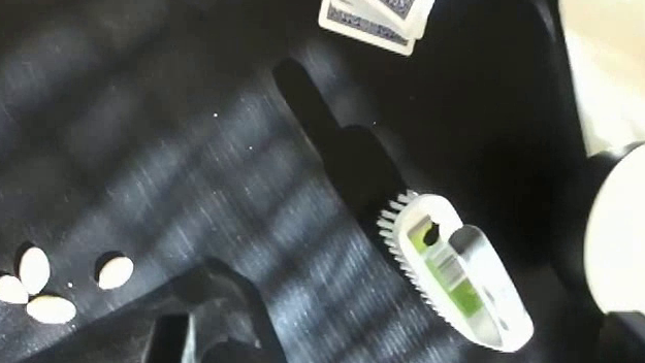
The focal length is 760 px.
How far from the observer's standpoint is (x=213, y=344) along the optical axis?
0.40 m

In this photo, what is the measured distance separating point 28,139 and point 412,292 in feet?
0.79

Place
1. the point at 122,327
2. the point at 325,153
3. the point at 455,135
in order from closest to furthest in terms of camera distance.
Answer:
the point at 122,327 → the point at 325,153 → the point at 455,135

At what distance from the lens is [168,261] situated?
384 millimetres

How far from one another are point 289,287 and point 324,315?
1.18 inches

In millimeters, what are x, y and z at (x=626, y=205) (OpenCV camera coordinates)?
(178, 15, 464)

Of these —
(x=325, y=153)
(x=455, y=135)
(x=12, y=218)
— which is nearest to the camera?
(x=12, y=218)

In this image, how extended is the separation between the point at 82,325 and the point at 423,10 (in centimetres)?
25.3

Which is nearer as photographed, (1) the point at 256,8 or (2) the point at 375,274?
(1) the point at 256,8

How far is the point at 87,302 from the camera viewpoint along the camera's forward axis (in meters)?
0.36

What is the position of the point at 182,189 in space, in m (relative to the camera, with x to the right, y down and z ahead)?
(-0.072, 0.004, 0.384)

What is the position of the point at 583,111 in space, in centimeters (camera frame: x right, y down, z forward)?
(16.7, -4.4, 51.2)

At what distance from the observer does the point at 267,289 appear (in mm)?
414

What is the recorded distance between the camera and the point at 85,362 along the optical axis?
36.8 centimetres

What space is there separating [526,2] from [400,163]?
0.13 metres

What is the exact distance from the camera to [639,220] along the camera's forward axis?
0.47 m

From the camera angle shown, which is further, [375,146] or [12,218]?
[375,146]

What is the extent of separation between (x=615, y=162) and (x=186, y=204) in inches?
9.92

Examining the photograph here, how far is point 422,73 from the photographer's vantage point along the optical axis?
0.45 metres

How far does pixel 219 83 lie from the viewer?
38.8cm

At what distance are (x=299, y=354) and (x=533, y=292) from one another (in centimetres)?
17.3

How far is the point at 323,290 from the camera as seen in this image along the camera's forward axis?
432mm

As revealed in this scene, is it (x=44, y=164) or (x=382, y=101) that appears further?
(x=382, y=101)
